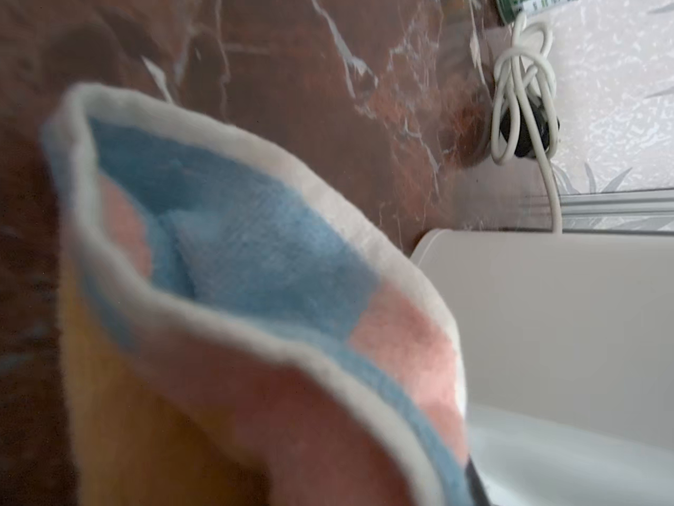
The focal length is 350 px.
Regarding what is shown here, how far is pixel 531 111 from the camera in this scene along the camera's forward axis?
260 mm

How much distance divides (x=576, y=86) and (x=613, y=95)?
0.170 feet

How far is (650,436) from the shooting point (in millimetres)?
94

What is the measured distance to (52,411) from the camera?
87 mm

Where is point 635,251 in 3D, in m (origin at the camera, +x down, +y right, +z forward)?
(0.000, 0.130, 0.133)

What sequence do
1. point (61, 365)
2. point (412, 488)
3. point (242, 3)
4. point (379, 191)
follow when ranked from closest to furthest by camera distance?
point (412, 488)
point (61, 365)
point (242, 3)
point (379, 191)

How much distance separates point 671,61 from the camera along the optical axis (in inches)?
13.47

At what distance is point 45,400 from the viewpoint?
0.283 ft

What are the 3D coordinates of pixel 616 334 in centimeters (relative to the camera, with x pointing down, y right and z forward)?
(2.8, 10.2, 11.4)

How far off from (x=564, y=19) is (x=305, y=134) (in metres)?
0.393

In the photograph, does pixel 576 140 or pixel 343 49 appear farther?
pixel 576 140

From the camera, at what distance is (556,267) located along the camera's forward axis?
144mm

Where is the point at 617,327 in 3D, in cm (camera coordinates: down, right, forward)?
(2.6, 10.3, 11.5)

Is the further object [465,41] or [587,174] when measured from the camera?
[587,174]

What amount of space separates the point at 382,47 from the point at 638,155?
0.563 meters

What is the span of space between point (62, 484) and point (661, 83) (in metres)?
0.593

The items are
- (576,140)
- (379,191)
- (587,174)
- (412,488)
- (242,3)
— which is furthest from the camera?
(587,174)

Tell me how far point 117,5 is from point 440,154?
172 mm

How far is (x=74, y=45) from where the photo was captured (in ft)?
0.282

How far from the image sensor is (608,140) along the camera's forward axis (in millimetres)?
480

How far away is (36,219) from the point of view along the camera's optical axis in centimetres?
8.4

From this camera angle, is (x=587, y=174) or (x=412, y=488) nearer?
(x=412, y=488)

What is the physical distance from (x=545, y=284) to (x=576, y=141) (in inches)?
19.75
